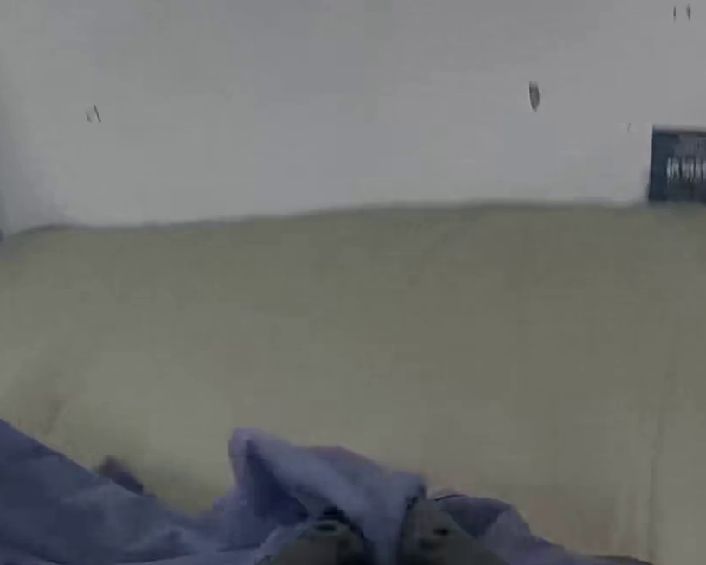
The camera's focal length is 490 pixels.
Input: Distance of the spot at pixel x=67, y=43 relative to the spot at pixel x=235, y=198, in meters?
Output: 0.577 m
Input: Compare the depth of the spot at pixel x=368, y=303 and the spot at pixel x=67, y=43. Which is farther?
Output: The spot at pixel x=67, y=43
Input: I'm wondering how far the spot at pixel x=701, y=309 is from the spot at pixel x=560, y=270. Answer in meters.
Output: 0.200 m
